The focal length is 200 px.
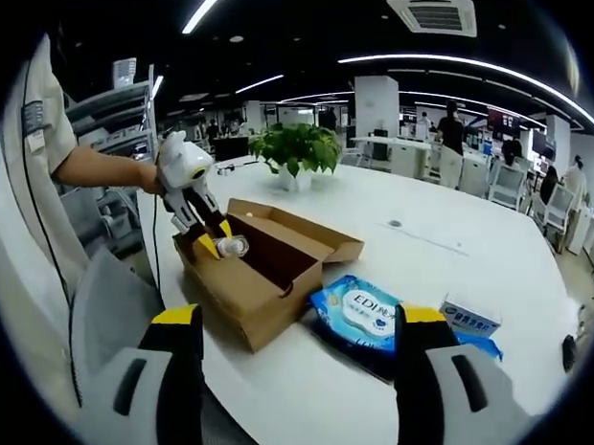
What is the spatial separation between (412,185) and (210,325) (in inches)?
38.54

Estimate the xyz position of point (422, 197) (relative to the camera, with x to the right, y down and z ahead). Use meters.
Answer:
(0.519, -0.102, 0.720)

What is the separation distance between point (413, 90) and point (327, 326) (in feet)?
22.39

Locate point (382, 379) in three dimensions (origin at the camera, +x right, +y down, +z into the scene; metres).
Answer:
(0.114, 0.211, 0.190)

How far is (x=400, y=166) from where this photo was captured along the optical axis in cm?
281.8

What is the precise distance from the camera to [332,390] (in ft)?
0.62

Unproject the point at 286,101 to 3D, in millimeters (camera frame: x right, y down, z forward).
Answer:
(-312, -3679, 5376)

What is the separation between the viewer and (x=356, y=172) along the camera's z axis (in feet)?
3.54

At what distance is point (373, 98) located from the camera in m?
4.54

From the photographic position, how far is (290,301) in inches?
10.52

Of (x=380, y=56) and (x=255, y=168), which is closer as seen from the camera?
(x=255, y=168)

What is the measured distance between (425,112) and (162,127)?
8223 millimetres

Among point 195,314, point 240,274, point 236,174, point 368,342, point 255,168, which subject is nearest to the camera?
point 195,314

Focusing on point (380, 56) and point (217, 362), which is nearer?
point (217, 362)

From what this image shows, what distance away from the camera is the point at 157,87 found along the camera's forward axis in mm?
2961

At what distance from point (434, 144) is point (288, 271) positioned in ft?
9.77

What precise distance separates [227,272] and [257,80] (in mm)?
6022

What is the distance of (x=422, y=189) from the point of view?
811 millimetres

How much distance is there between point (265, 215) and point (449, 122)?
8.791 feet

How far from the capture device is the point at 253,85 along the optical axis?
4.82 metres

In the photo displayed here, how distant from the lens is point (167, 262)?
0.45 meters

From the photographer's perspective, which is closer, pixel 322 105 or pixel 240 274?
pixel 240 274

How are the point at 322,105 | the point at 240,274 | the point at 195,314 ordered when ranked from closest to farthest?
the point at 195,314 → the point at 240,274 → the point at 322,105
